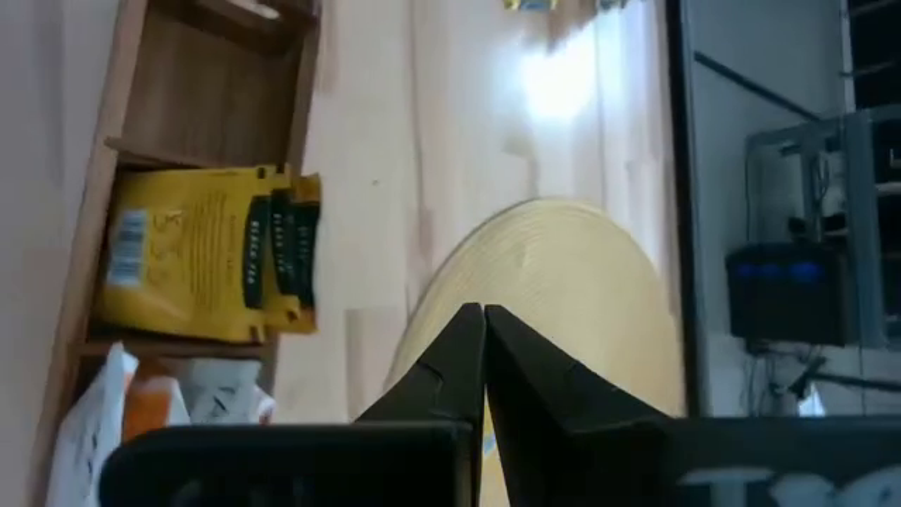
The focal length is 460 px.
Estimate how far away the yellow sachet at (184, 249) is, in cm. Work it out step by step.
Actual span ≈ 7.0 cm
Endpoints: (179, 334), (190, 170)
Span in the image = sqrt((190 - 179)^2 + (334 - 170)^2) = 164 px
Depth = focal length * actual span / span in the image = 460 * 7.0 / 164 = 19.6 cm
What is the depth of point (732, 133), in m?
2.683
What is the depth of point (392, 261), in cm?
29.6
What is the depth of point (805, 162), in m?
2.682
